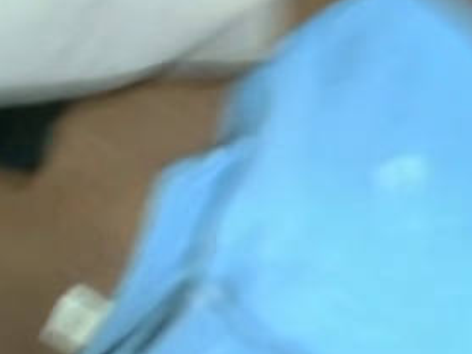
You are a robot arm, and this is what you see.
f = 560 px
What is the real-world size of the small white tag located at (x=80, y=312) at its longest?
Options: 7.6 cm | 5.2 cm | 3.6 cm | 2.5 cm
3.6 cm
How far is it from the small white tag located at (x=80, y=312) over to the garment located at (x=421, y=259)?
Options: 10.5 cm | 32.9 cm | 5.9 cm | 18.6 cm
18.6 cm
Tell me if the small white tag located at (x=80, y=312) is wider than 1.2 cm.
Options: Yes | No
Yes
